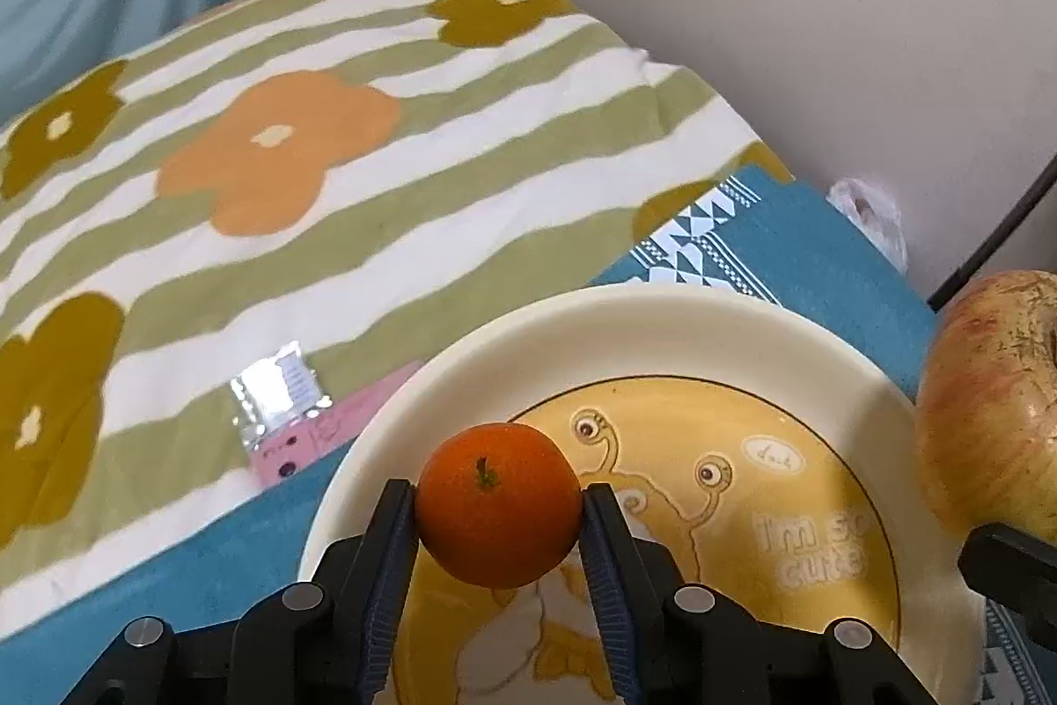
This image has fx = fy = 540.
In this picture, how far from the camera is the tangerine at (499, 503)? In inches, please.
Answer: about 4.0 inches
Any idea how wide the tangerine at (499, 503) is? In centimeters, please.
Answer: about 3.5 centimeters
